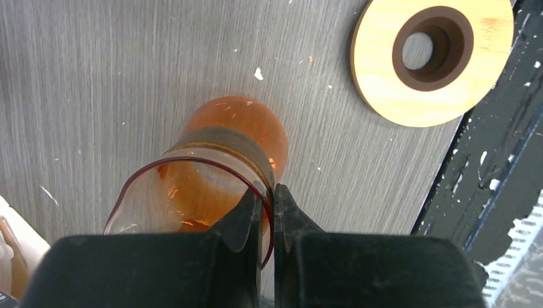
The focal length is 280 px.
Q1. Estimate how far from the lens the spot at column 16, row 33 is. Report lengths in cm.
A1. 22.6cm.

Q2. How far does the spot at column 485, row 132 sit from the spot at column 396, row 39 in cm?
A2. 13.5cm.

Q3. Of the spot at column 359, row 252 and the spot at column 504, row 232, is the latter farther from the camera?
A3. Yes.

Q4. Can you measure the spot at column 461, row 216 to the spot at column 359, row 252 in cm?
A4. 32.1cm.

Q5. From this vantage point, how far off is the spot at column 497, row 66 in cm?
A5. 21.3cm.

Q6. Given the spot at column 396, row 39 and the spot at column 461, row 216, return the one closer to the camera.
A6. The spot at column 396, row 39.

